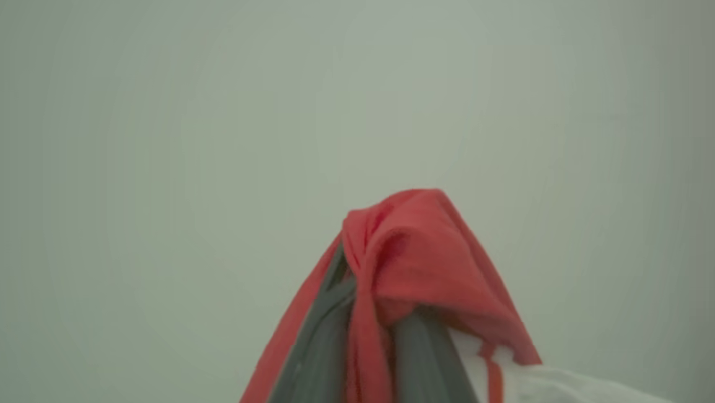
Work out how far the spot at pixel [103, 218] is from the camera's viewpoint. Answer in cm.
38.2 centimetres
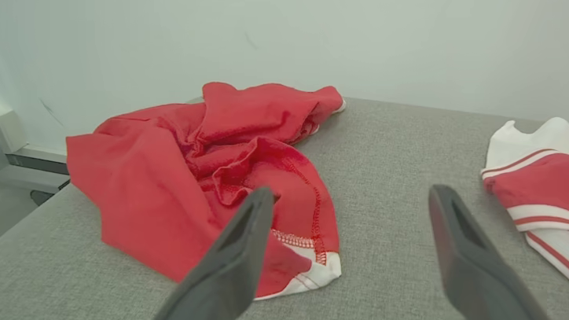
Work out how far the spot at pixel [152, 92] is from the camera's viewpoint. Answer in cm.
76.7 centimetres
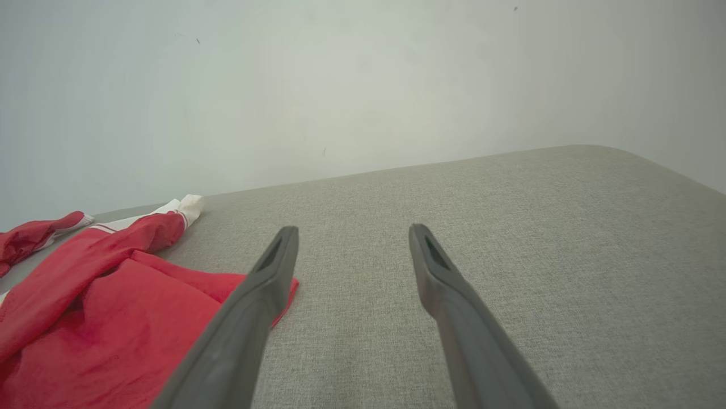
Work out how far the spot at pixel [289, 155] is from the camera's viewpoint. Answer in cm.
60.8 centimetres
